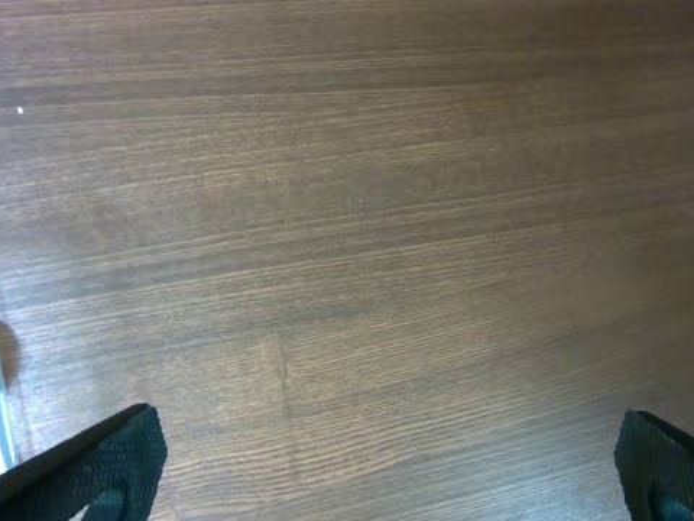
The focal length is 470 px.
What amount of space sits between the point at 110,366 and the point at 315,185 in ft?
0.565

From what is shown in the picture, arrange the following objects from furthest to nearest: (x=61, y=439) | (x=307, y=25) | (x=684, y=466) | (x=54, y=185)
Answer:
(x=307, y=25) → (x=54, y=185) → (x=61, y=439) → (x=684, y=466)

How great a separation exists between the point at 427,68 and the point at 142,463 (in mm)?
335

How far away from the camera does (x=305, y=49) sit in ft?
1.136

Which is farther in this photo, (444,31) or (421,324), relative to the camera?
(444,31)

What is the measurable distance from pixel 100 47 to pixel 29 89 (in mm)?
52

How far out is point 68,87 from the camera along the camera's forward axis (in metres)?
0.326

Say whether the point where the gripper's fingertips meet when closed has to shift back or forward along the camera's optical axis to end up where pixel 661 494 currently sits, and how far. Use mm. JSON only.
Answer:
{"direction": "back", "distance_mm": 19}

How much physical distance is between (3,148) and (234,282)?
0.168 meters

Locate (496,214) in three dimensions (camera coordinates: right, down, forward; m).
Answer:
(0.111, -0.034, 0.338)

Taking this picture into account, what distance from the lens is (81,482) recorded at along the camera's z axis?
7.5 cm

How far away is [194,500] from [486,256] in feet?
0.806

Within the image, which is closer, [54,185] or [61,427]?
[61,427]

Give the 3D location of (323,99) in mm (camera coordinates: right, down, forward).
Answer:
(-16, -117, 341)

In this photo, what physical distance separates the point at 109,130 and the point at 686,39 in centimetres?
47.0

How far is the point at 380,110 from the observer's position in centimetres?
34.4

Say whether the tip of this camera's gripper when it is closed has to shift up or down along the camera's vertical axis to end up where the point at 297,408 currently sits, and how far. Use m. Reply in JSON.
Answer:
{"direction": "down", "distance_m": 0.060}

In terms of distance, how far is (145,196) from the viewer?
0.319 meters

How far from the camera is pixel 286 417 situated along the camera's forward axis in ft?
0.993

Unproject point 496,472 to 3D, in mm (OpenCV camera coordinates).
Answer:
(101, 143, 307)

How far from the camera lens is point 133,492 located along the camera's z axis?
89mm

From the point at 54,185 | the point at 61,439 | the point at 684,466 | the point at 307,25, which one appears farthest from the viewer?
the point at 307,25

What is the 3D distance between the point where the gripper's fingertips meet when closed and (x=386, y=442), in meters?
0.227

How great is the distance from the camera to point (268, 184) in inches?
12.87

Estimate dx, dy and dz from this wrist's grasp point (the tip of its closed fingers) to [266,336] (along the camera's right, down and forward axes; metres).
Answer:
(-0.059, 0.015, 0.215)

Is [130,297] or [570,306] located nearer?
[130,297]

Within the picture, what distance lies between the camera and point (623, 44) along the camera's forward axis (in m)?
0.375
